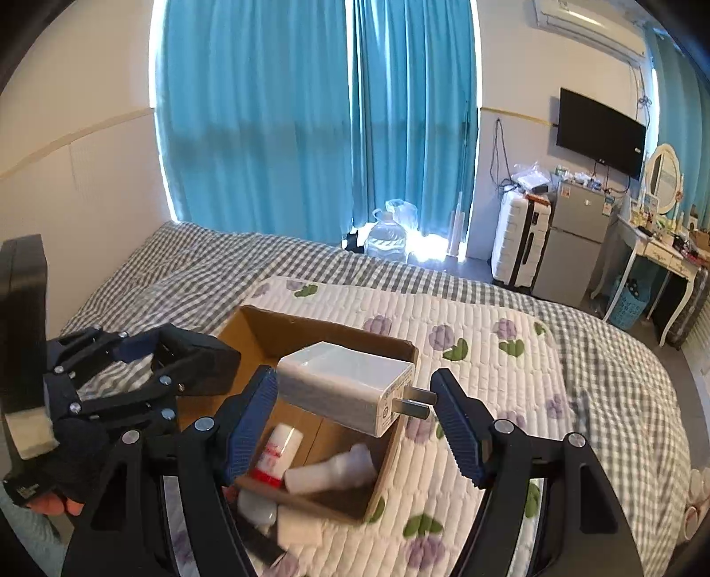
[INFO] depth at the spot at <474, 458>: 6 centimetres
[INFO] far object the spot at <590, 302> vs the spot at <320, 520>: the spot at <590, 302>
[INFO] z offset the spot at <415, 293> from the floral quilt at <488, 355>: 11 centimetres
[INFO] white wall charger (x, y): <342, 387>
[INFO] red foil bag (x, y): no red foil bag in view
